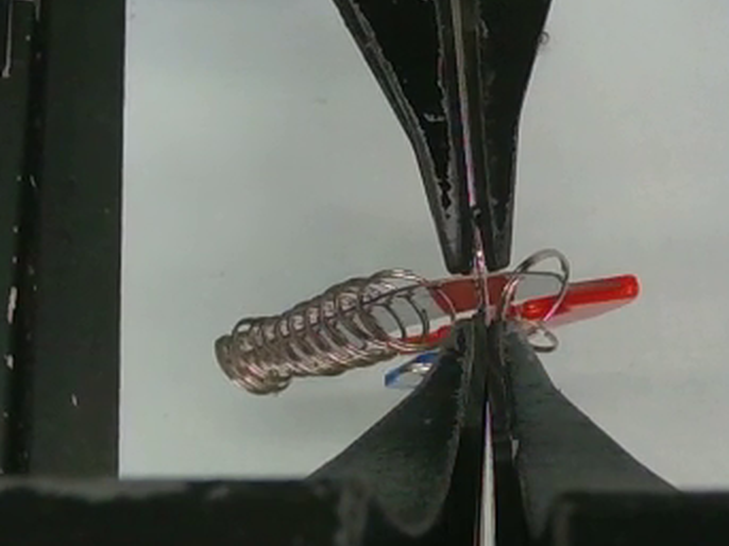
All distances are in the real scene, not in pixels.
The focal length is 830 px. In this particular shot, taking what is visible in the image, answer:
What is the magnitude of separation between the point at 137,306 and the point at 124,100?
0.344ft

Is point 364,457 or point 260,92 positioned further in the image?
point 260,92

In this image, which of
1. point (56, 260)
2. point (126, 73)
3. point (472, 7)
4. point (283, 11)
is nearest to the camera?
point (472, 7)

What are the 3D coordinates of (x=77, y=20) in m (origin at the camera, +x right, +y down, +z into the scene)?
(-0.141, -0.126, 0.433)

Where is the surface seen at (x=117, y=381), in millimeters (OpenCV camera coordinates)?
(-106, 47, 387)

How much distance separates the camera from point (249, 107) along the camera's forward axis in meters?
0.434

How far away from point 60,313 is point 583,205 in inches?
10.71

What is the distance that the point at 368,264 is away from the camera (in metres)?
0.423

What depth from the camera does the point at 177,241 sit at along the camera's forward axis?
407 millimetres

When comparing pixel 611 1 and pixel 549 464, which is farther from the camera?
pixel 611 1

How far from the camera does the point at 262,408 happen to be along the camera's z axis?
15.50 inches

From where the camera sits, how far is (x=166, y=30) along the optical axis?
0.437 meters

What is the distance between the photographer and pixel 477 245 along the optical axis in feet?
0.554

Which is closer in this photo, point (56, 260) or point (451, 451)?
point (451, 451)

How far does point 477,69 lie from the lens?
0.460ft

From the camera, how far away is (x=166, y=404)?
0.385 m

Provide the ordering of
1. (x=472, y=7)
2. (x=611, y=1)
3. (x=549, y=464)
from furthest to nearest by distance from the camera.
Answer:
(x=611, y=1) → (x=472, y=7) → (x=549, y=464)

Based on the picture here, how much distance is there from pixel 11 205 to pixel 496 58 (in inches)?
12.20

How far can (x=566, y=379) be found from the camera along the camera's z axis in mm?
429

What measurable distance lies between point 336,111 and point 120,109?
0.106 metres

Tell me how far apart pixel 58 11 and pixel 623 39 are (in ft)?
1.052

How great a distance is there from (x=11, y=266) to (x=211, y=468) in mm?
123

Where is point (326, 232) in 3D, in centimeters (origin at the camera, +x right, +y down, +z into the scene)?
(-1.8, -2.0, 42.4)
